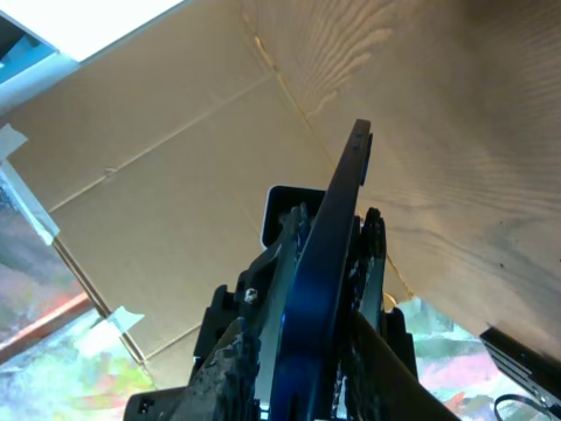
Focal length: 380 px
nearer the camera? the spot at x=247, y=297 or the spot at x=143, y=157
the spot at x=247, y=297
Tell me the distance from the viewpoint to the spot at x=173, y=48.
~78.5 centimeters
Range to the spot at x=514, y=160?
~26.4 centimeters
